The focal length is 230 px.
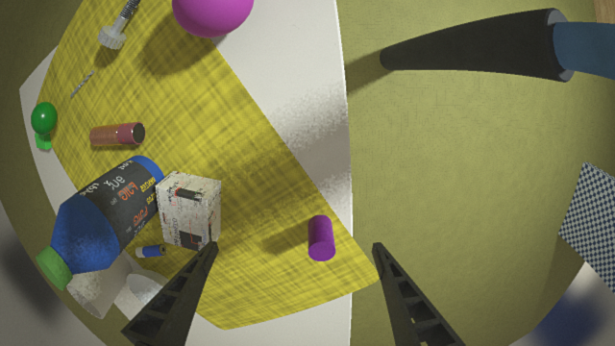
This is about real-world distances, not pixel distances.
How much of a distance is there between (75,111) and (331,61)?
0.29m

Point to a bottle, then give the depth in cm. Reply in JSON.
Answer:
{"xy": [101, 220], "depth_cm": 11.2}

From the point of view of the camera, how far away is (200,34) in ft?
0.38

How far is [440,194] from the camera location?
0.91m

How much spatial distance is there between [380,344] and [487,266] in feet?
3.56

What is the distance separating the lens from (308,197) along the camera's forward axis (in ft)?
0.67

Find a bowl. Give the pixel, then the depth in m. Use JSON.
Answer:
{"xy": [145, 285], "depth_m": 0.262}

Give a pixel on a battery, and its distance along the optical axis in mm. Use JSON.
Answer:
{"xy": [117, 135], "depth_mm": 158}

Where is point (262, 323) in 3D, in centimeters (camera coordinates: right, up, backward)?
(-6.9, -23.2, -29.7)

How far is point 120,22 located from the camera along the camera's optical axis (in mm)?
119

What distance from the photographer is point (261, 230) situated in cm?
21.9

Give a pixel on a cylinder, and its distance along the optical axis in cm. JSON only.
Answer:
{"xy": [321, 238], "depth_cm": 17.9}

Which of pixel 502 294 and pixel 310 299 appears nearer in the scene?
pixel 310 299

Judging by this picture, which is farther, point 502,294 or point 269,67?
point 502,294

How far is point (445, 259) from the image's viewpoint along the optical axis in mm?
1085

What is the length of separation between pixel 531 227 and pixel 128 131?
199.2 centimetres

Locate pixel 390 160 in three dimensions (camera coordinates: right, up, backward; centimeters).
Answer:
(32.2, 5.0, -84.9)

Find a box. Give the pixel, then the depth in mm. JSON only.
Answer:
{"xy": [189, 210], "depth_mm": 171}

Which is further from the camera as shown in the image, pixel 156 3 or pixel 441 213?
pixel 441 213

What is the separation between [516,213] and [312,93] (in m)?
1.54

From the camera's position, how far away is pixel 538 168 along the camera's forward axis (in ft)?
2.81

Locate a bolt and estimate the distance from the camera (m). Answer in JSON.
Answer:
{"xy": [113, 34], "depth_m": 0.123}

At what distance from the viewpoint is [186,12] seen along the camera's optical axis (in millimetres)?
98
